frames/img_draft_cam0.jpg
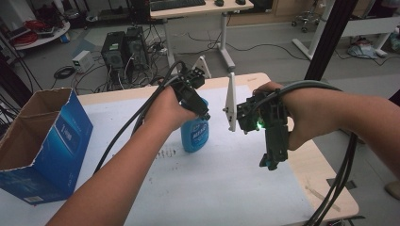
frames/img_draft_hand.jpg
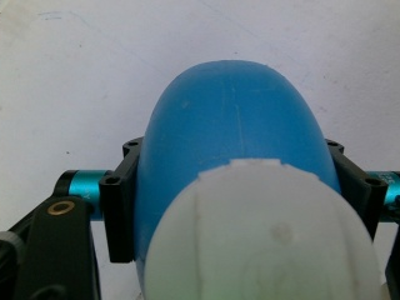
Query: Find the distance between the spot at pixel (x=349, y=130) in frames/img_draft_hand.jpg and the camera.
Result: 22.5 cm.
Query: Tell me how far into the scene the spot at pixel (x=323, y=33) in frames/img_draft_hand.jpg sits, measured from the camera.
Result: 23.2 cm.
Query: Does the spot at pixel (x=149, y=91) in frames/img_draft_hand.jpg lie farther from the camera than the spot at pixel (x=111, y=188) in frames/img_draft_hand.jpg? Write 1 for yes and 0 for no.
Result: 1
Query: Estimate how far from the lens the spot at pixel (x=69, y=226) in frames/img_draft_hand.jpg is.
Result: 7.3 cm.
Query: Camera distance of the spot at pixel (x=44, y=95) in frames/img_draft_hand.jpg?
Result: 23.7 cm.
